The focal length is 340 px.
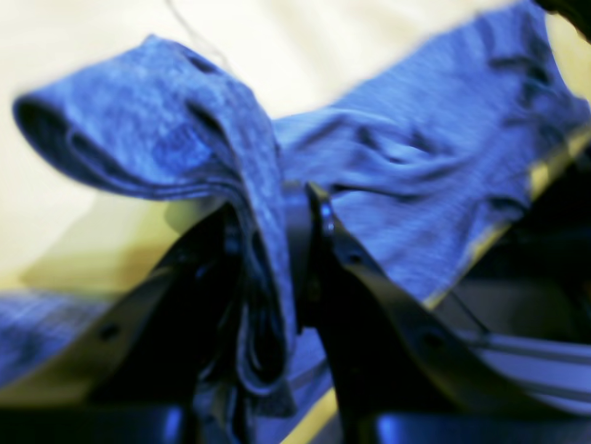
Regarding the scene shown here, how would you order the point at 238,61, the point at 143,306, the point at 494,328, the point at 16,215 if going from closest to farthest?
the point at 143,306
the point at 16,215
the point at 238,61
the point at 494,328

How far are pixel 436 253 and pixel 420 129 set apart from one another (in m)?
0.104

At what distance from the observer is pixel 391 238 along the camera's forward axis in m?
0.260

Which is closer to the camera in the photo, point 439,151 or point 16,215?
point 16,215

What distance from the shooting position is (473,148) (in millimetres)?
314

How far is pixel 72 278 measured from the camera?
0.524ft

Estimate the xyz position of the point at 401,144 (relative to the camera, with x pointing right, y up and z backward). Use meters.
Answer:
(0.085, 0.063, -0.277)

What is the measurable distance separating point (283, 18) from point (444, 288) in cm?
24.7

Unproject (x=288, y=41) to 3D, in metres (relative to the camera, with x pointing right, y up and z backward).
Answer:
(-0.006, 0.132, -0.246)

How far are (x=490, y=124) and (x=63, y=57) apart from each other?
1.162ft

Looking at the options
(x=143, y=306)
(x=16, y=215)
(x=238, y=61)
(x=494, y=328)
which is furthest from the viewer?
(x=494, y=328)

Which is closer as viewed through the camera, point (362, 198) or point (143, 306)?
point (143, 306)

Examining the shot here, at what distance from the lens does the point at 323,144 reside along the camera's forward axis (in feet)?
0.799

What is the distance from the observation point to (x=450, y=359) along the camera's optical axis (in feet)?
0.194

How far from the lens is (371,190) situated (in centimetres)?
25.8

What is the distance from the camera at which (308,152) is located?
238 mm

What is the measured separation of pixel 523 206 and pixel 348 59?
0.226 meters

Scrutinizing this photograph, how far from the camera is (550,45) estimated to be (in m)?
0.461

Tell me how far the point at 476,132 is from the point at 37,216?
350 millimetres

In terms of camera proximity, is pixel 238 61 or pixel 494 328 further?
pixel 494 328

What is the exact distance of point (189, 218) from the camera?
18.5 cm

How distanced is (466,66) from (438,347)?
0.376 m

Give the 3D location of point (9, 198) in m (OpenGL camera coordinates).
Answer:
(-0.135, 0.011, -0.150)
